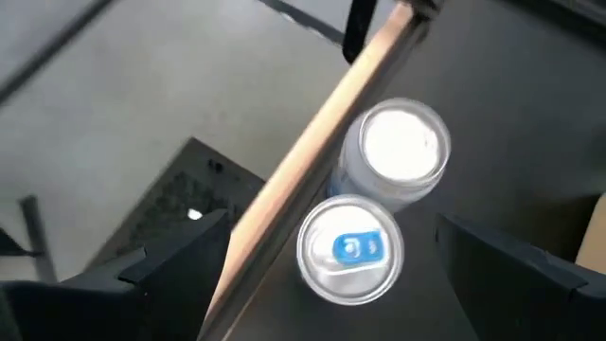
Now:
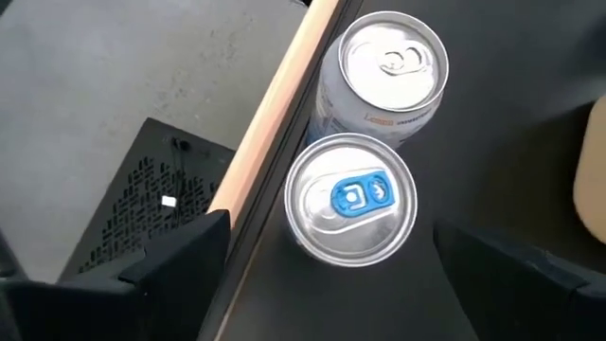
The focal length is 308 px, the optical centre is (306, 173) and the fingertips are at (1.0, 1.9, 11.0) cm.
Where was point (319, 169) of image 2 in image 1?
[329, 222]
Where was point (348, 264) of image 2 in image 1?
[341, 302]
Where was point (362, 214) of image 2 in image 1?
[356, 263]
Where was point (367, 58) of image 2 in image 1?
[385, 133]
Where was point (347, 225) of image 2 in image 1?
[344, 270]
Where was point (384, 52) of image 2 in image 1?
[399, 130]
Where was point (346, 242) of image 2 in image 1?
[340, 283]
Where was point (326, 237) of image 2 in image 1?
[325, 276]
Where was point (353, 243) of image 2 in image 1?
[346, 285]
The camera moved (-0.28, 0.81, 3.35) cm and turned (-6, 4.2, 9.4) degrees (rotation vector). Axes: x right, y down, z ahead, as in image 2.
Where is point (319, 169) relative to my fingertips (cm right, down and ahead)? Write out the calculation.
Same point in image 1: (329, 222)
Lens distortion: small
With the camera's turn undone = (329, 222) rotated by (6, -4.2, -9.4) degrees = (311, 187)
Shift in y = 187 - 169 = 18 px
Pixels from centre = 187 - 173 = 14 px
Depth = (focal length × move down - pixels from centre × move ahead) / shift = (308 × 0.81 - 14 × 3.35) / 18 = (249.48 - 46.9) / 18 = 202.58 / 18 = 11.3 cm
Right of the camera = (x - centre x) × depth / focal length = (319 - 306) × 11.3 / 308 = 0.5 cm
Down from the camera = (y - centre y) × depth / focal length = (169 - 173) × 11.3 / 308 = -0.1 cm
Offset = (right, down, depth) - fingertips = (0.5, -0.1, 11.3) - (1.0, 1.9, 11.0) = (-0.5, -2.0, 0.3) cm
If I closed now, would that point be between the fingertips? no
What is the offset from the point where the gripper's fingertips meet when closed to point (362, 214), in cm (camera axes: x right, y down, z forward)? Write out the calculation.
Same point in image 1: (356, 263)
Lens distortion: small
With the camera's turn undone = (356, 263) rotated by (6, -4.2, -9.4) degrees = (343, 221)
Shift in x = 343 - 362 = -19 px
Pixels from centre = 343 - 306 = 37 px
Depth = (focal length × move right - pixels from centre × move ahead) / shift = (308 × (-0.28) - 37 × 3.35) / (-19) = (-86.24 - 123.95) / (-19) = -210.19 / (-19) = 11.1 cm
Right of the camera = (x - centre x) × depth / focal length = (362 - 306) × 11.1 / 308 = 2.0 cm
Down from the camera = (y - centre y) × depth / focal length = (214 - 173) × 11.1 / 308 = 1.5 cm
Offset = (right, down, depth) - fingertips = (2.0, 1.5, 11.1) - (1.0, 1.9, 11.0) = (1.0, -0.4, 0.1) cm
If I closed now, would that point be between the fingertips? yes
